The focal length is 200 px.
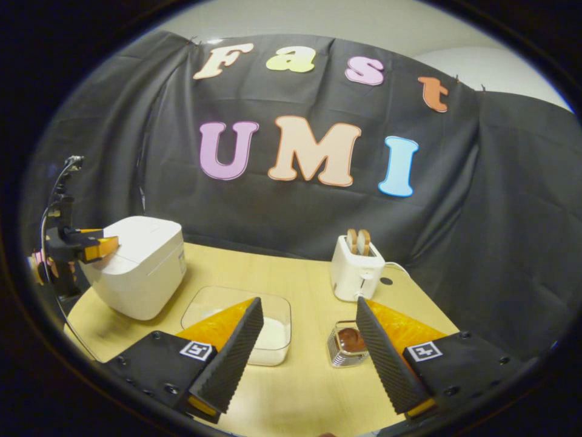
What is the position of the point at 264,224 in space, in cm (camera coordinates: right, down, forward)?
(-12.0, 2.9, 85.1)

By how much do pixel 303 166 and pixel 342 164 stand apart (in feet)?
0.535

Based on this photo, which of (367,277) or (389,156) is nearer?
(367,277)

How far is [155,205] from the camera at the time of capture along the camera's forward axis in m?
0.773

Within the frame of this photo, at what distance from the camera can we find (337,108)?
0.691m

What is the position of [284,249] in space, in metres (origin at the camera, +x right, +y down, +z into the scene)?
(-0.031, 0.160, 0.884)

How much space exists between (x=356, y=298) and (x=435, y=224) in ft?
2.066

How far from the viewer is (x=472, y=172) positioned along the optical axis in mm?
684

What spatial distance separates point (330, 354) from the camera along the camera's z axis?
299 millimetres

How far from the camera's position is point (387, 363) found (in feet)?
0.201

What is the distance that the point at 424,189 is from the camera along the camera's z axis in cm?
74.6

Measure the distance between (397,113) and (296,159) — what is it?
1.824 ft

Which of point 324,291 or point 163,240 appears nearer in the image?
point 163,240

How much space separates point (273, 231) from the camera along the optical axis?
0.860 meters

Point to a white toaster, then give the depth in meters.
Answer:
[356, 273], 0.488 meters

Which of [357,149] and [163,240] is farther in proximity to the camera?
[357,149]

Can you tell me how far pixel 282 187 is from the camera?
80.0 cm

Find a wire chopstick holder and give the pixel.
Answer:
(341, 352)

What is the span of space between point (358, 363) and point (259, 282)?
1.345ft

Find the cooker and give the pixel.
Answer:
(139, 267)
